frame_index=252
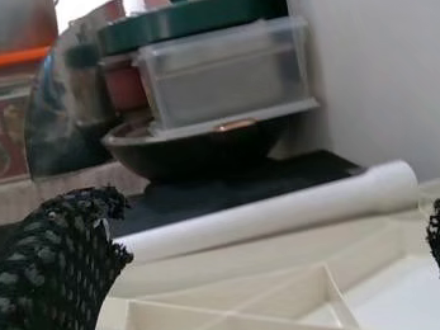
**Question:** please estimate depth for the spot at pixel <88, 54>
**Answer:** 46.4 inches

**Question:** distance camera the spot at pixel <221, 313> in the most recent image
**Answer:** 15.2 inches

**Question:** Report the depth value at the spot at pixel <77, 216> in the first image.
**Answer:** 3.2 inches

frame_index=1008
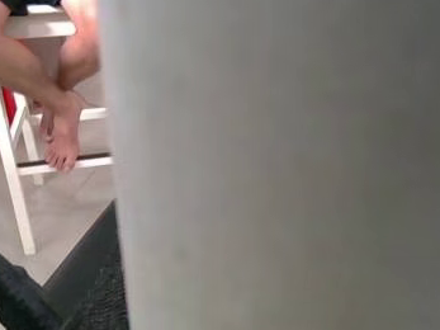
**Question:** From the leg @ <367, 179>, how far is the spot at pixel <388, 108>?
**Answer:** 0.3 inches

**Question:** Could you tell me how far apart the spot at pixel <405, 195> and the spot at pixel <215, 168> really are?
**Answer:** 0.7 inches

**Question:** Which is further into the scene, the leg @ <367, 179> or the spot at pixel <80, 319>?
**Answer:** the spot at pixel <80, 319>

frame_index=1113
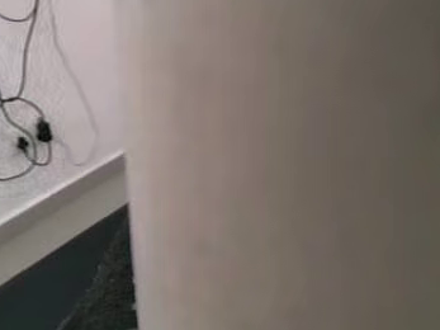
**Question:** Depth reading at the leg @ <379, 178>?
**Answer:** 1.7 inches

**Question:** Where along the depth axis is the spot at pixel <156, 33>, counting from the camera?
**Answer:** 1.9 inches

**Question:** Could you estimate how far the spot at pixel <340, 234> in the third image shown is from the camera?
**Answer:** 1.8 inches

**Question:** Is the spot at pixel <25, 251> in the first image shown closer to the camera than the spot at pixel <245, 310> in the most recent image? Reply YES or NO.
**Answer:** NO

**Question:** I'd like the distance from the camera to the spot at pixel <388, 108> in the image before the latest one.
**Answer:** 1.7 inches

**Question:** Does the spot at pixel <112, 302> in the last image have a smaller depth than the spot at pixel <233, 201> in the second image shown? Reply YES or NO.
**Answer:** NO

